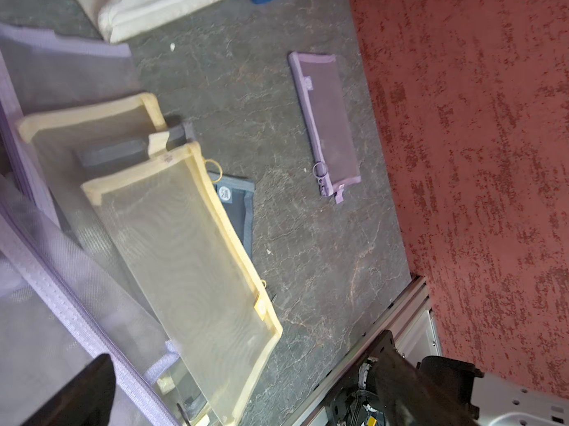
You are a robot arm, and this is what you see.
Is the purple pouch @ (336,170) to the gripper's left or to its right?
The answer is right.
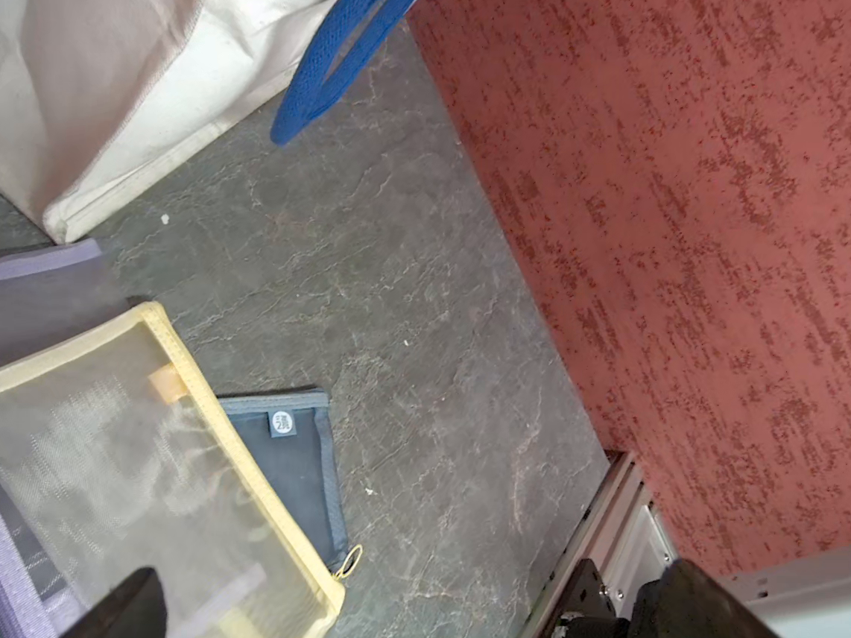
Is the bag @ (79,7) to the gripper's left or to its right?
The answer is left.
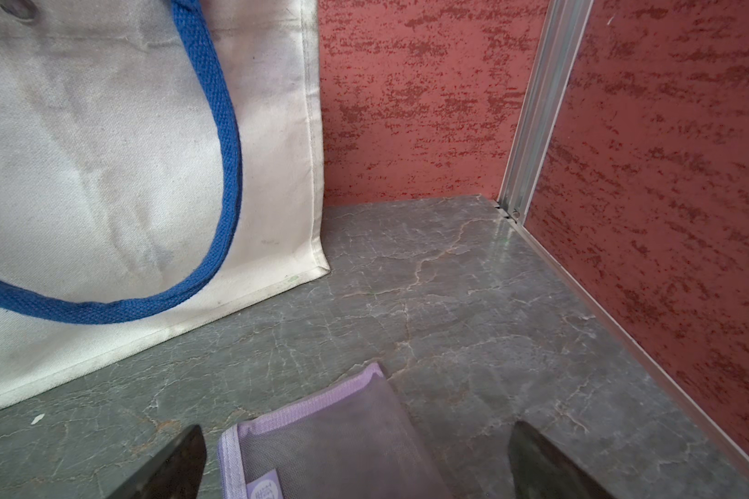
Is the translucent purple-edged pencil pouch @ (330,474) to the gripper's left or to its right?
The answer is left.
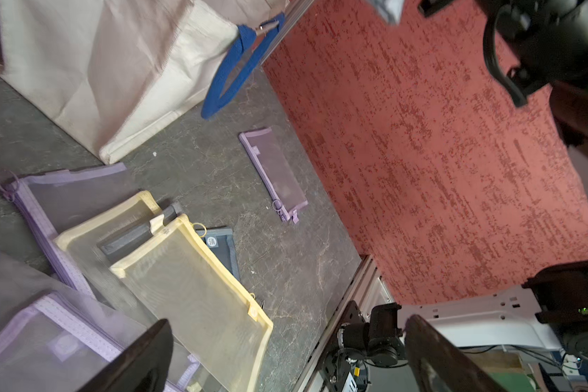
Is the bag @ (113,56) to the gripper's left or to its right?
The answer is left.
